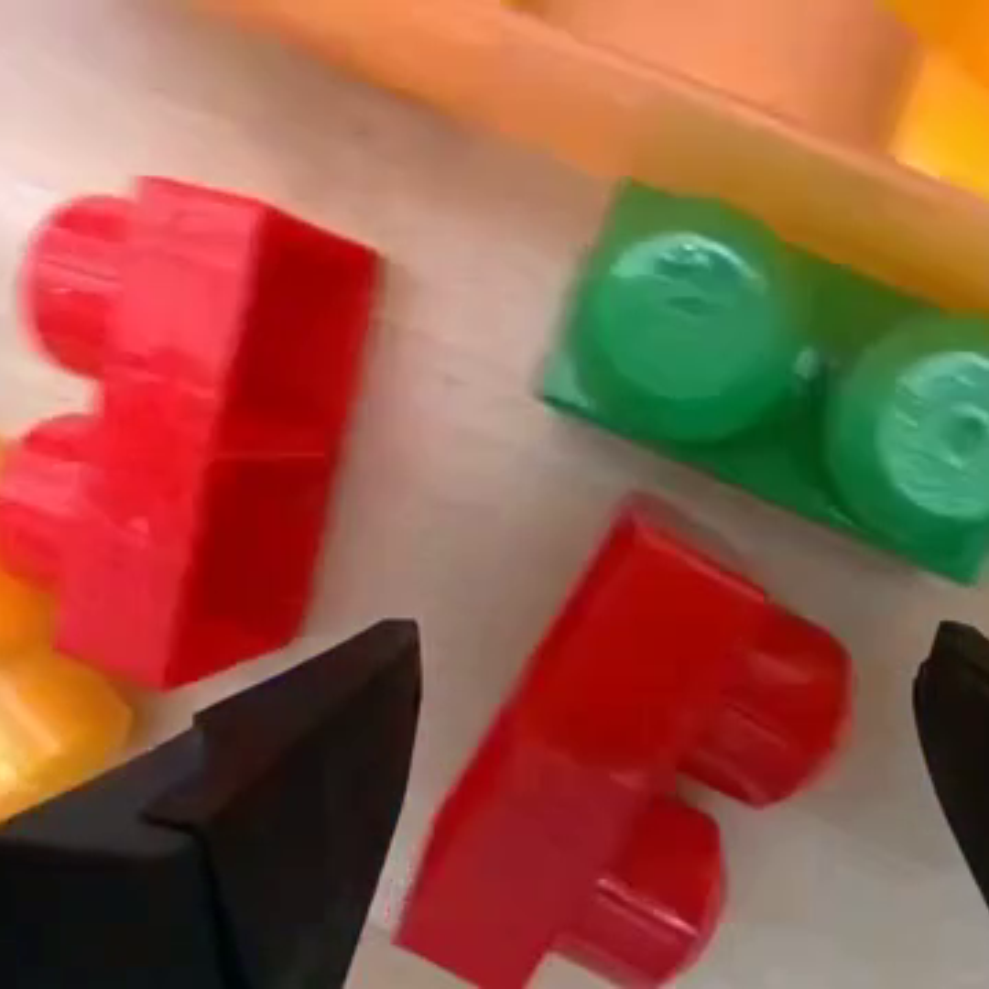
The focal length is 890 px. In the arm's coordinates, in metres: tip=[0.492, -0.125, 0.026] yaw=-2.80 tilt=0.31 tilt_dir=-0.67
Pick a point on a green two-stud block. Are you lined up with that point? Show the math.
Green two-stud block: pixel (822, 372)
Where the gripper would land: (677, 640)
Gap right in the picture ≈ 0.019 m
Gap up in the picture ≈ 0.035 m
Picture right, in the arm's axes = (cos(yaw), sin(yaw)) = (cos(-2.80), sin(-2.80)) = (-0.942, -0.335)
Picture up, in the arm's axes = (-sin(yaw), cos(yaw)) = (0.335, -0.942)
Move = gap right · picture right + gap up · picture up = 0.019 · (-0.942, -0.335) + 0.035 · (0.335, -0.942) = (-0.006, -0.039) m
New position = tip + move = (0.492, -0.125) + (-0.006, -0.039) = (0.486, -0.164) m
Distance to move = √((-0.006)² + (-0.039)²) = 0.039 m
Lined up (within 0.02 m)? 0.039 ≥ 0.02, so no
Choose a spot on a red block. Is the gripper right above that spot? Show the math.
Red block: pixel (630, 743)
Where the gripper would land: (677, 640)
Gap right in the picture ≈ -0.006 m
Gap up in the picture ≈ -0.014 m
Picture right, in the arm's axes = (cos(yaw), sin(yaw)) = (cos(-2.80), sin(-2.80)) = (-0.942, -0.335)
Picture up, in the arm's axes = (-sin(yaw), cos(yaw)) = (0.335, -0.942)
Move = gap right · picture right + gap up · picture up = -0.006 · (-0.942, -0.335) + (-0.014) · (0.335, -0.942) = (0.001, 0.015) m
New position = tip + move = (0.492, -0.125) + (0.001, 0.015) = (0.493, -0.110) m
Distance to move = √(0.001² + 0.015²) = 0.015 m
Lined up (within 0.02 m)? 0.015 < 0.02, so yes
